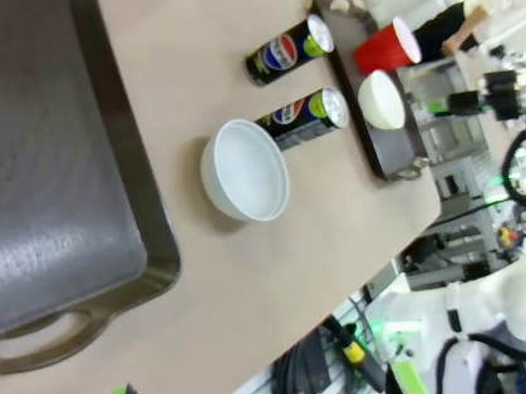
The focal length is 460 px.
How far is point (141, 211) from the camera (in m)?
0.413
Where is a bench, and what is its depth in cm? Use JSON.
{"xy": [219, 265], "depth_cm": 49.3}
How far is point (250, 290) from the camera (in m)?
0.518
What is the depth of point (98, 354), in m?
0.369
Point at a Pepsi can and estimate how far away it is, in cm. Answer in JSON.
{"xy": [304, 114], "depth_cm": 50.6}
